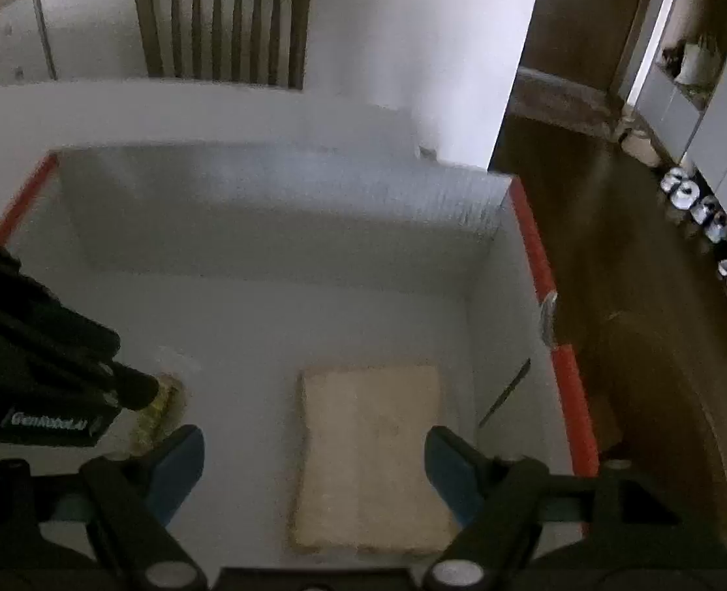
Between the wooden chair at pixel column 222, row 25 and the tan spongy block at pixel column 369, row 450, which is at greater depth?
The wooden chair is farther.
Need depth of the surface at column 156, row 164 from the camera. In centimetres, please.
Roughly 26.3 centimetres.
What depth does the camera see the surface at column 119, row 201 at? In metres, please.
Looks like 0.275 metres.
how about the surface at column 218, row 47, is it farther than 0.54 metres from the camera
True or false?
true
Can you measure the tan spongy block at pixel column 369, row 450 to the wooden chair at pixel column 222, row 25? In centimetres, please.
About 108.2 centimetres.
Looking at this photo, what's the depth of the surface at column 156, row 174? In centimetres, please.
Looks like 26.7 centimetres.
